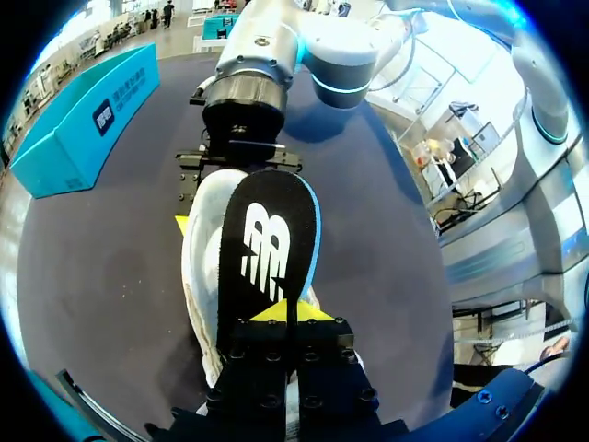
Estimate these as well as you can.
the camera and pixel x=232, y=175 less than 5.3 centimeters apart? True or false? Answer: False
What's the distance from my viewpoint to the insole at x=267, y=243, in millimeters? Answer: 115 millimeters
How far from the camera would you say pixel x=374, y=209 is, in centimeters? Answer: 30.6 centimeters
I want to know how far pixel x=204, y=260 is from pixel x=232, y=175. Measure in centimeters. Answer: 7.3 centimeters
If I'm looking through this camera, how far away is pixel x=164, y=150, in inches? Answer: 10.0 inches
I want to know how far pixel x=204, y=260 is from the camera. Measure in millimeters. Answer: 148 millimeters
